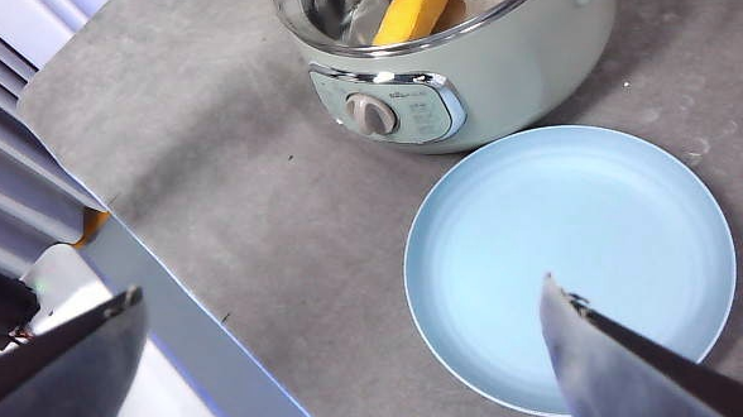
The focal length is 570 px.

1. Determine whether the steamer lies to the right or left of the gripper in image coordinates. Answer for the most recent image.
right
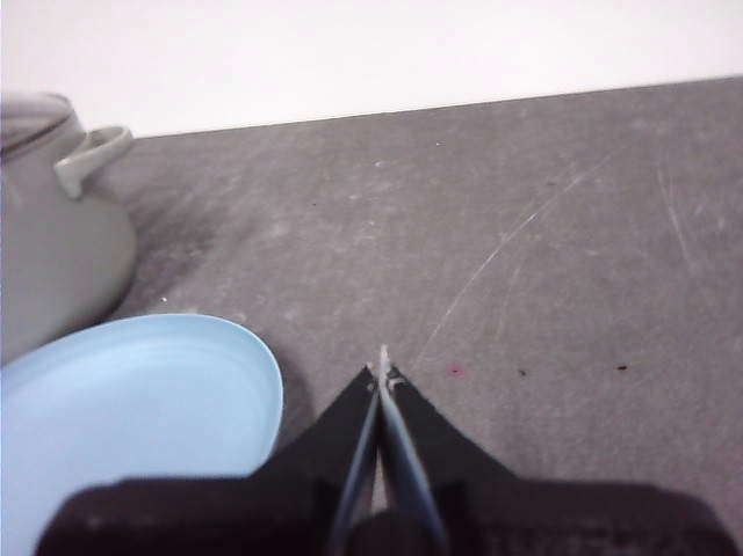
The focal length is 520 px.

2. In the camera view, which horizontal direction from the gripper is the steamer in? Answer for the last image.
left
